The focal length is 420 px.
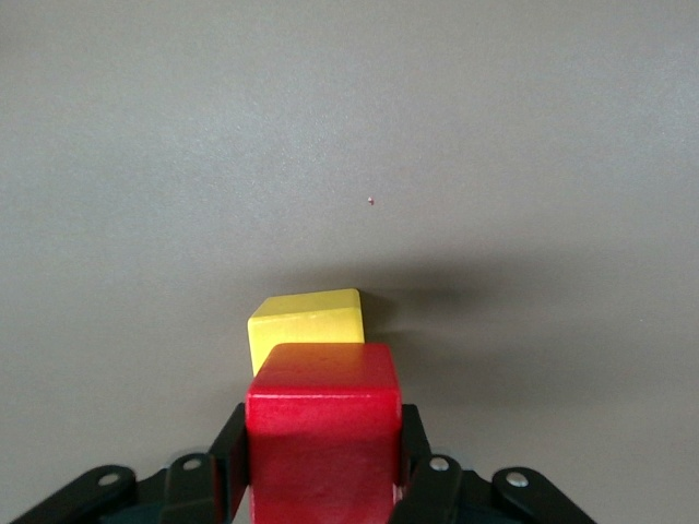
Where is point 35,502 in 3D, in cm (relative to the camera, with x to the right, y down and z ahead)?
(-17.9, 13.3, 23.8)

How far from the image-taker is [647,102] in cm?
21.5

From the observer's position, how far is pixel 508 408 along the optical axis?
0.237 meters

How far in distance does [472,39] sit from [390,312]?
0.475 ft

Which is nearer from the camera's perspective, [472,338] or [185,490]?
[185,490]

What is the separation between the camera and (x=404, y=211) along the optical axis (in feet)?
0.727

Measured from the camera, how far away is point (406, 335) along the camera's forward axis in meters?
0.230

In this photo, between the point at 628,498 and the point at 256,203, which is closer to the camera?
the point at 256,203

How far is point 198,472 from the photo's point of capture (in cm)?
11.0

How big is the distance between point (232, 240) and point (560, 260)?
0.575ft

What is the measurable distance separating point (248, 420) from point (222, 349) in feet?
0.326

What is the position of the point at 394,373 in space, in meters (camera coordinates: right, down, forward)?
(0.015, 0.038, 0.150)

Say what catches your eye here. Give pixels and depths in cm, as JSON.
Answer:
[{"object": "deep red cube", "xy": [323, 431], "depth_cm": 13.6}, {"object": "yellow cube", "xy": [307, 320], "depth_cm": 18.2}]

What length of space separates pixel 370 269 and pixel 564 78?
138 mm

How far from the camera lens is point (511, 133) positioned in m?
0.216

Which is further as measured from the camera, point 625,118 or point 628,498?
point 628,498

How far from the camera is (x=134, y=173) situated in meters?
0.216

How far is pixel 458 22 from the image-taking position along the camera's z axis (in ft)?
0.683
